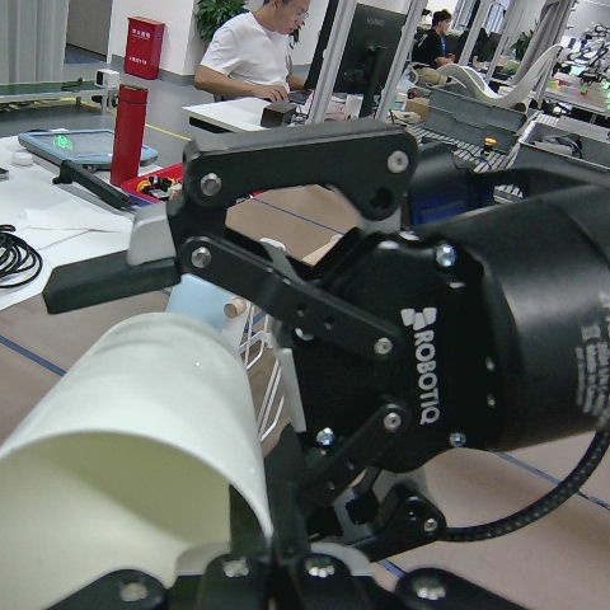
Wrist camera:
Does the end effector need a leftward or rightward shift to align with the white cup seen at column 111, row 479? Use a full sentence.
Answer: For alignment with the white cup seen at column 111, row 479, the direction of travel is left.
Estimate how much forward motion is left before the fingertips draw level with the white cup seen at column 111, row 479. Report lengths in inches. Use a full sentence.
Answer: Only counting the approach direction, the white cup seen at column 111, row 479 is forward of the fingertip plane by 1.2 in.
